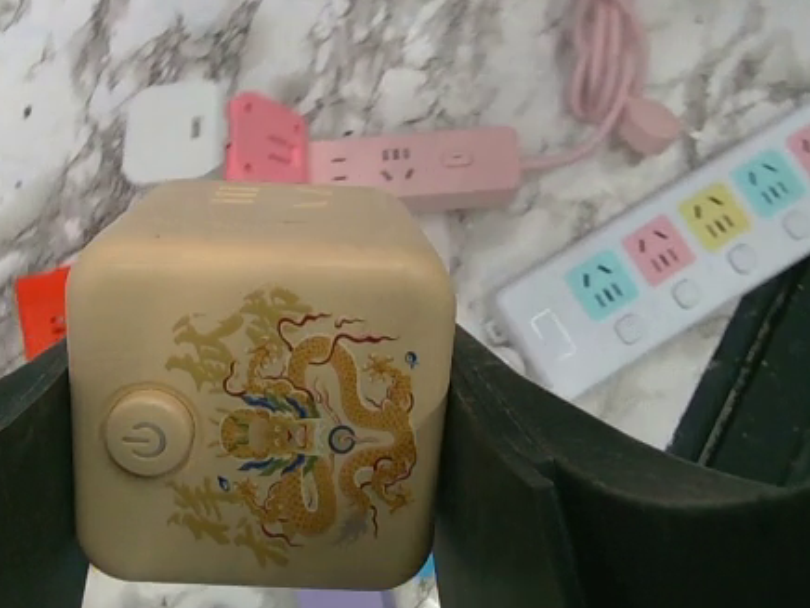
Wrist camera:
The breadth of the blue cube socket located at <600, 281> is about 3.5 cm.
In the comparison between the blue cube socket located at <600, 281> and the beige square plug, the closer to the camera is the beige square plug.
The real-world distance between the beige square plug located at <261, 328> and the blue cube socket located at <600, 281> is approximately 38.6 cm.
